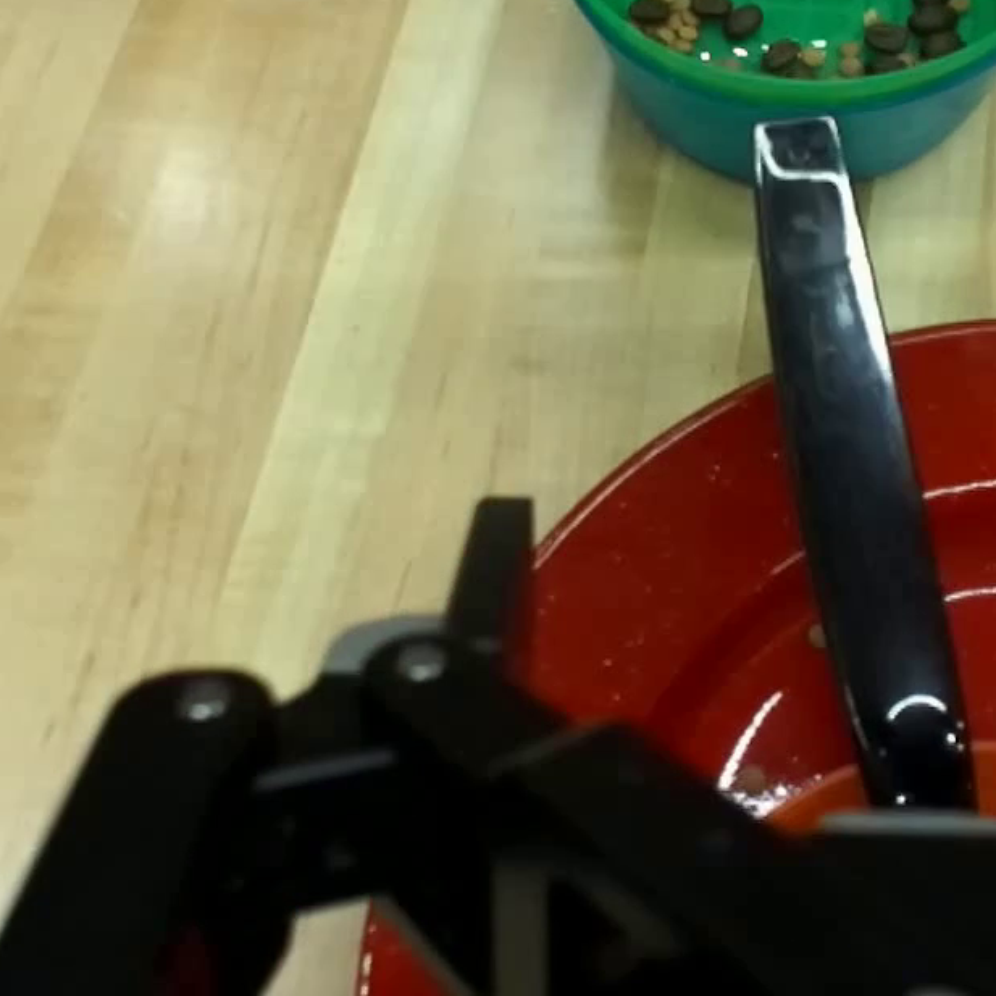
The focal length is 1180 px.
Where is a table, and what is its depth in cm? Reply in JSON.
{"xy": [176, 320], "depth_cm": 29.7}
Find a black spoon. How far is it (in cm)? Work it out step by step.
Position in the image: (849, 430)
Edges: (793, 481), (913, 457)
Span in pixels = √((913 − 793)² + (481 − 457)²) = 122 px
Physical span ≈ 1.9 cm
Distance from the camera = focal length × physical span / span in pixels = 1180 × 1.9 / 122 = 18.4 cm
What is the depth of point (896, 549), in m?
0.182
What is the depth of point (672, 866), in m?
0.081
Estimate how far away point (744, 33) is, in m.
0.296
